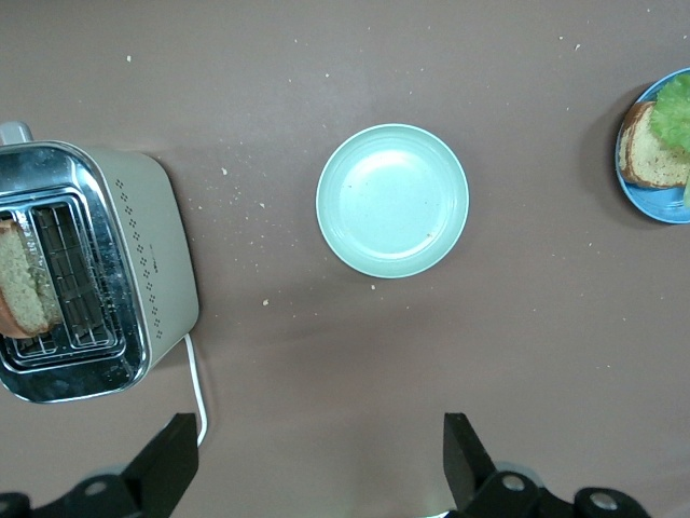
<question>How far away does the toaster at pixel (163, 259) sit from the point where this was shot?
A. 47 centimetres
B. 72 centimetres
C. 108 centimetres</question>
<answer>A.</answer>
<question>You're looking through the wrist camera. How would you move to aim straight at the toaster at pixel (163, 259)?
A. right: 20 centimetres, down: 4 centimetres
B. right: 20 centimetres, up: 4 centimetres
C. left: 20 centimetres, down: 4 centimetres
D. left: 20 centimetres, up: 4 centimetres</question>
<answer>D.</answer>
